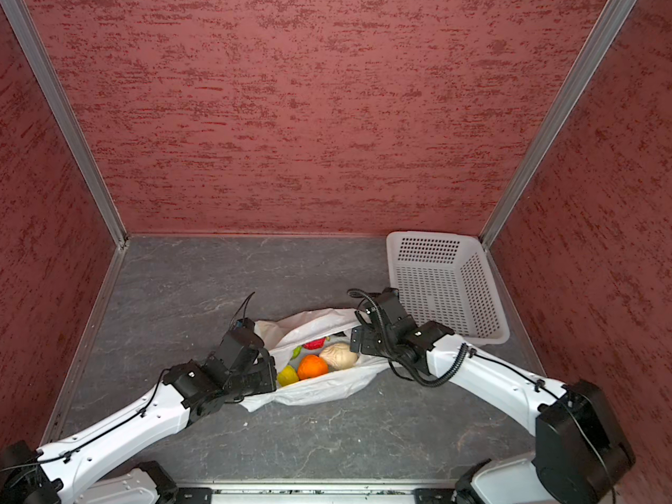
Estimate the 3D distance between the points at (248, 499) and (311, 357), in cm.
32.0
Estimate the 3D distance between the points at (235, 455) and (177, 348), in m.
0.304
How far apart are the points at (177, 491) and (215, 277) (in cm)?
58.9
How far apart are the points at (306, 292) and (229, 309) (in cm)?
22.7
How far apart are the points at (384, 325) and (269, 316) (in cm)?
43.0
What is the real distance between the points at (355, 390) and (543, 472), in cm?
43.1
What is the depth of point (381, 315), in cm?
68.5
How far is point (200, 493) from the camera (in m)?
0.771
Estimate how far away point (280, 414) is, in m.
0.877
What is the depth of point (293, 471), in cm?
80.2
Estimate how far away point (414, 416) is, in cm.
87.9
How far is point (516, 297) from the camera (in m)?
1.136
